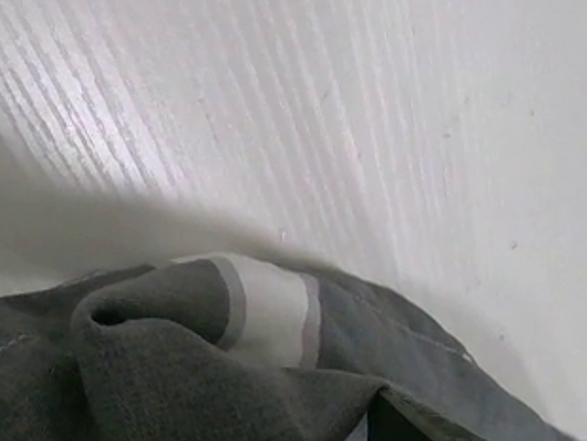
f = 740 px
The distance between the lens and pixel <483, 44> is 23.5 centimeters.
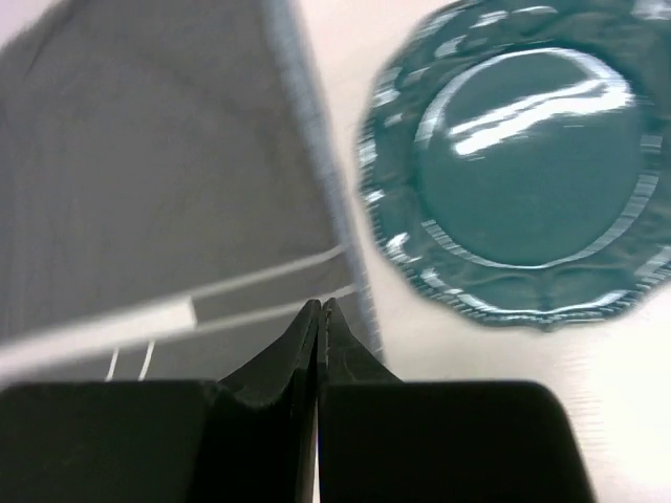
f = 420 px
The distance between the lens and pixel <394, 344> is 29.7 centimeters.
